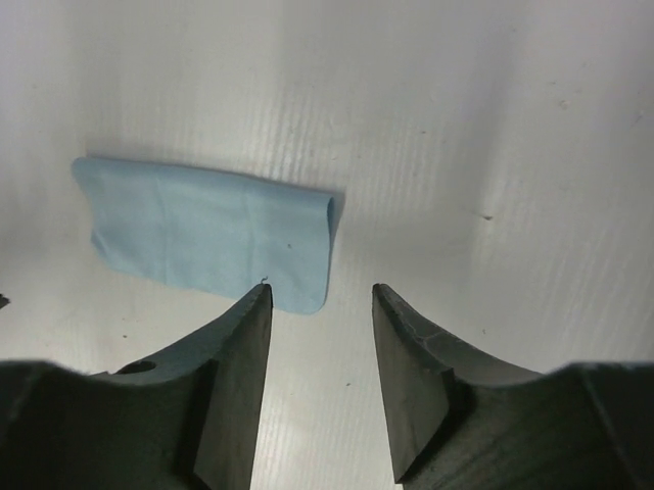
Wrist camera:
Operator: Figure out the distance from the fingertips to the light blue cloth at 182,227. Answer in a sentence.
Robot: The straight-line distance between the gripper tips and the light blue cloth at 182,227 is 9.8 cm.
